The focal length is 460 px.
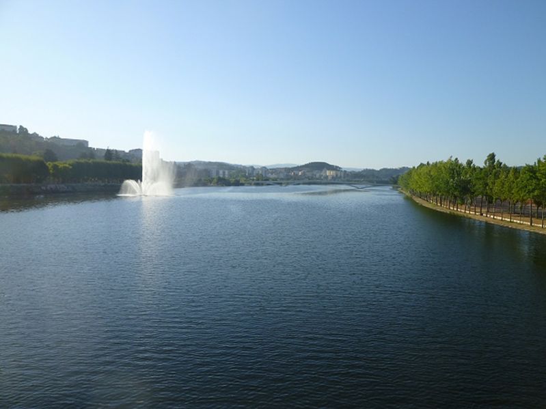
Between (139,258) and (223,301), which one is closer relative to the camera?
(223,301)

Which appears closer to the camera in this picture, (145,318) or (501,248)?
(145,318)

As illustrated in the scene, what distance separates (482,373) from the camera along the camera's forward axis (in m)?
19.9

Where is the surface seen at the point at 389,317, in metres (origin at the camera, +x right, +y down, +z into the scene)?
(6.72, 6.53, 26.62)

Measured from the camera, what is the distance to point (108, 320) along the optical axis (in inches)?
1014

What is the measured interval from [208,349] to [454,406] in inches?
435

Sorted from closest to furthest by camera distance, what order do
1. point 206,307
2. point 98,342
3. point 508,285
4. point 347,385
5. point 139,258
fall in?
1. point 347,385
2. point 98,342
3. point 206,307
4. point 508,285
5. point 139,258

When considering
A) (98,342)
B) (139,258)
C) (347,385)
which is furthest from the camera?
(139,258)

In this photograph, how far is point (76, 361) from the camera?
2063cm

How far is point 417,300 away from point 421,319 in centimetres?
381

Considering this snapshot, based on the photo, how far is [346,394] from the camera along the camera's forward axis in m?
18.2

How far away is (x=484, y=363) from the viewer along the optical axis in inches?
822

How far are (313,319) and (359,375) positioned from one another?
264 inches

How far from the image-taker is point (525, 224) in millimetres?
66161

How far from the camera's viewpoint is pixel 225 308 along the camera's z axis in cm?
2797

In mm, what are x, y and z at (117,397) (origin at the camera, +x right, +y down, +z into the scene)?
(-5913, 7348, 17644)

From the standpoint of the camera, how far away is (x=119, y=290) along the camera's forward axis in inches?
1248

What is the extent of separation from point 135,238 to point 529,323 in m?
42.8

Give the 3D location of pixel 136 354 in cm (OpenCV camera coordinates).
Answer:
(-636, 697, 2153)

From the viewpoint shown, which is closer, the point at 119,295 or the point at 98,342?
the point at 98,342

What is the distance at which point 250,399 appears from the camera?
17.7 meters

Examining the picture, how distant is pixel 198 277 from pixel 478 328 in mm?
19781

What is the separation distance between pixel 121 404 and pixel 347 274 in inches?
906
